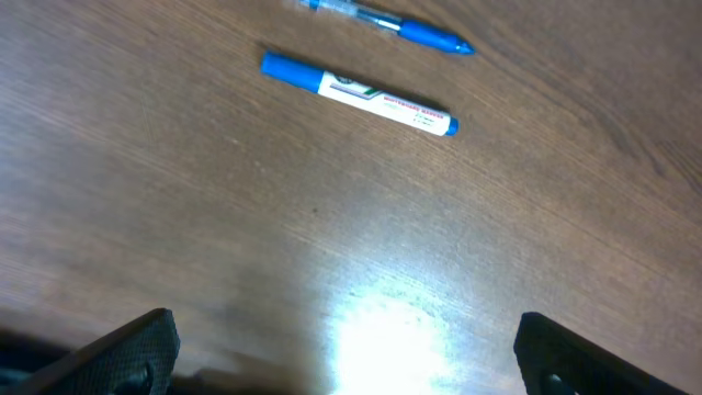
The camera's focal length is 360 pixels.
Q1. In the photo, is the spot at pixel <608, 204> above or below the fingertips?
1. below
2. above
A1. 2.

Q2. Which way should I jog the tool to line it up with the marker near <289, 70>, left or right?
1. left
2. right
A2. 1.

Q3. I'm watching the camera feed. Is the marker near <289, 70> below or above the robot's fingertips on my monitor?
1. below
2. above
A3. 2.

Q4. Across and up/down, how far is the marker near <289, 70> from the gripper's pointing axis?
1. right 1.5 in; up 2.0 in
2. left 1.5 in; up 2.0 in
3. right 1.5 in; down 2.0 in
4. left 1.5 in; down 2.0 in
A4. 2.

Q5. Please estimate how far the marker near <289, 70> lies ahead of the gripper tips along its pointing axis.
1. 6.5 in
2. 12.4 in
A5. 1.

